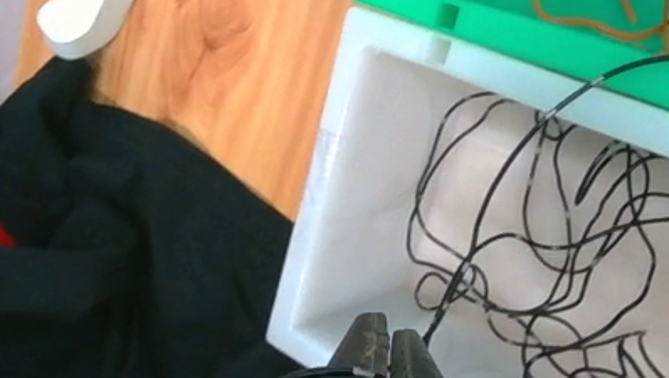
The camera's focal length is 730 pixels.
The surface at (305, 31) nearer to the lens than the surface at (567, 71)? (yes/no)
no
Distance of the surface at (432, 2) from the lens? (in m) Roughly is fine. Just the number.
0.21
Given the surface at (422, 231) and the surface at (241, 135), return the one farther from the camera.
surface at (241, 135)
How far is the surface at (143, 257) from me, looking through this camera? (in m) Roughly is fine. Just the number.
0.38
